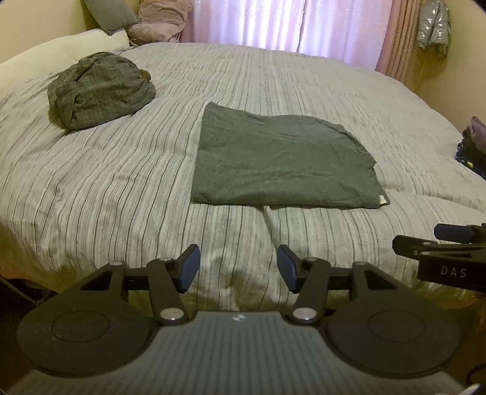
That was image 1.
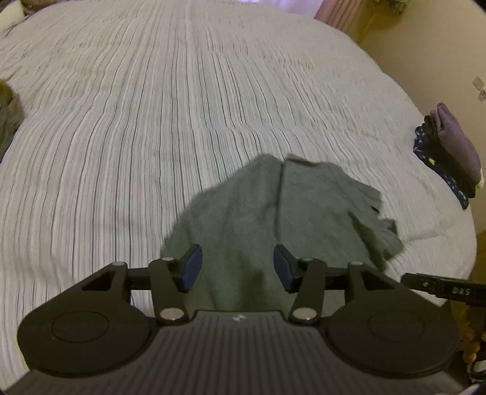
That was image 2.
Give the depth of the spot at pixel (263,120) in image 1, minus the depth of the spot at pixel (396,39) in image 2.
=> -0.888 metres
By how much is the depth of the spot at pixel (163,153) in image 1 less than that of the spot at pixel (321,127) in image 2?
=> 0.082 metres
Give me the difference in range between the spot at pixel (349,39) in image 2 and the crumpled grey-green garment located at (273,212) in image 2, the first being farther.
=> Approx. 0.772 metres
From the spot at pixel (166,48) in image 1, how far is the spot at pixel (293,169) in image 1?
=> Approx. 1.206 metres
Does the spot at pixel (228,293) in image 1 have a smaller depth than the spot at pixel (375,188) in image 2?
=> Yes
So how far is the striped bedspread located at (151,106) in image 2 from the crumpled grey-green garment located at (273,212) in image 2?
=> Approx. 0.276 metres
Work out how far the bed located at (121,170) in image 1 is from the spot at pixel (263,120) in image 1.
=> Approx. 0.271 metres
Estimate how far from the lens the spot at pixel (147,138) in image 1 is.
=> Approx. 0.391 metres
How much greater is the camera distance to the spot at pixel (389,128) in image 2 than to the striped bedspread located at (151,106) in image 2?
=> Approx. 0.209 metres
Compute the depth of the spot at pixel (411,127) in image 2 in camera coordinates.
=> Approx. 0.636 metres
